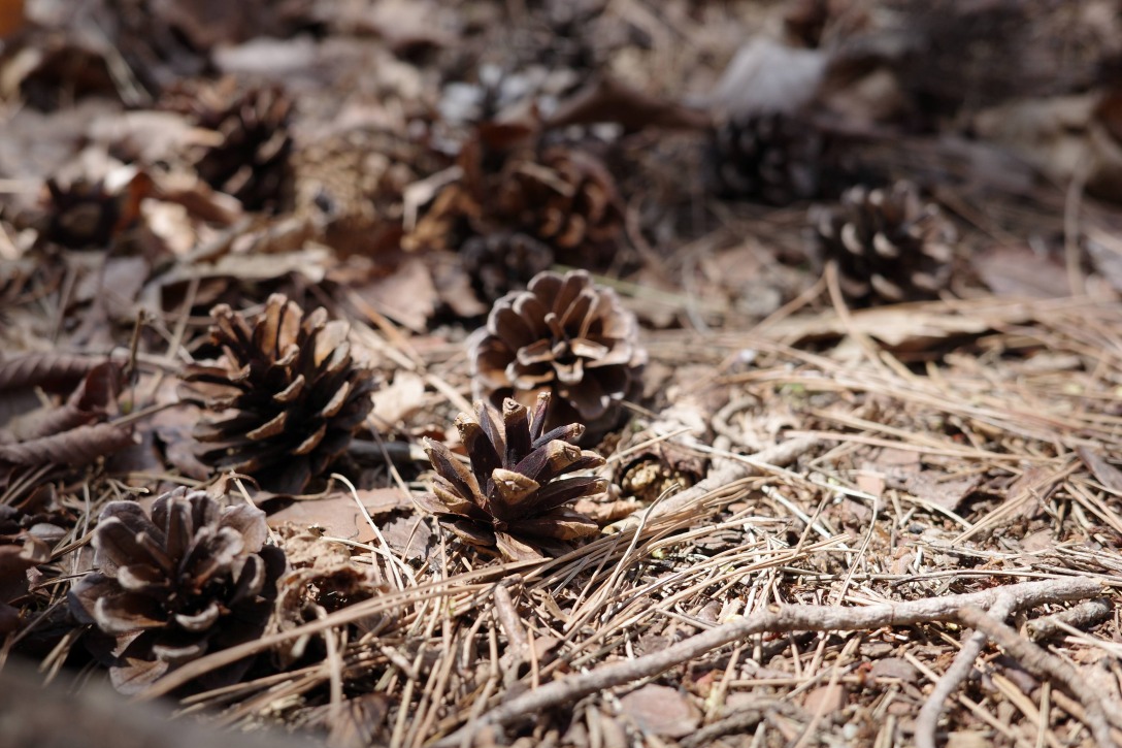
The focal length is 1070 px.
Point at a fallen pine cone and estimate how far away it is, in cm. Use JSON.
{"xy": [174, 584], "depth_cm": 25.2}
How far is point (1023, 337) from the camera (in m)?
0.373
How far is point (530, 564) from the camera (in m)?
0.271
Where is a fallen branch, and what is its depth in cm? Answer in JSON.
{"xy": [776, 625], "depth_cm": 24.6}
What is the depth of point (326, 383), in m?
0.304
